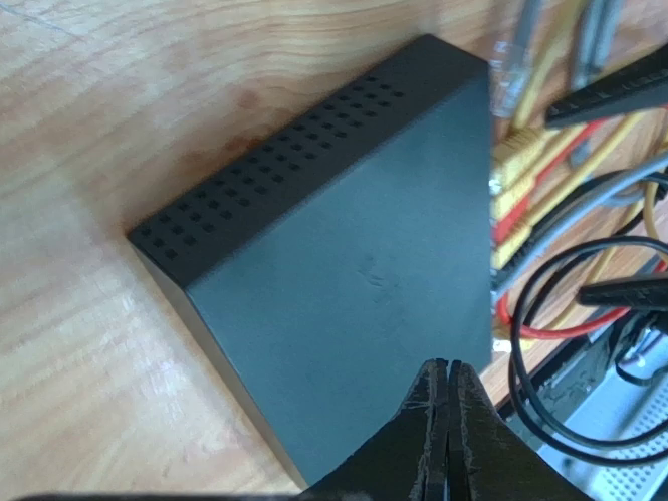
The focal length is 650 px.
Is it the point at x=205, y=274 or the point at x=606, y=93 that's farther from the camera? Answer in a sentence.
Of the point at x=205, y=274 and the point at x=606, y=93, the camera is farther from the point at x=606, y=93.
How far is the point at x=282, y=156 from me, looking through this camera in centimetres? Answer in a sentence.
The estimated depth of the point at x=282, y=156 from the camera is 16.6 cm.
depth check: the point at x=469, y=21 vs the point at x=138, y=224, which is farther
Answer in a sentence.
Between the point at x=469, y=21 and the point at x=138, y=224, the object deeper in the scene is the point at x=469, y=21.
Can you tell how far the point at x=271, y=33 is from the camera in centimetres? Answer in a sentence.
From the lens, the point at x=271, y=33 is about 15.7 cm away.
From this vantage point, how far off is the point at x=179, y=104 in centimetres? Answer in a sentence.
Relative to the camera, the point at x=179, y=104 sits at a depth of 15.1 cm.
